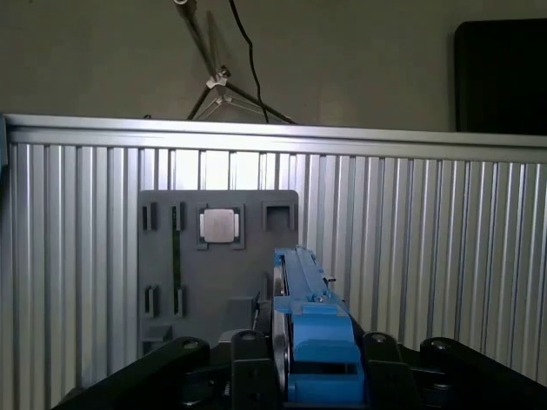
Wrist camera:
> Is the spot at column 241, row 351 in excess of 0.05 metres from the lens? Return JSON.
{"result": true}
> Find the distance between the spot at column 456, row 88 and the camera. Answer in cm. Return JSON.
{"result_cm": 123.9}
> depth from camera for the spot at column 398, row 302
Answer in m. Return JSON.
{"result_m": 0.468}
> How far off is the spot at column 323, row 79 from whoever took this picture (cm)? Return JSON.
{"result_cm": 124.5}
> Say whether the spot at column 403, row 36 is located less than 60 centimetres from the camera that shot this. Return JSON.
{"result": false}
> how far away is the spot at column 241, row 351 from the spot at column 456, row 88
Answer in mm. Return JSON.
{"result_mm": 1401}
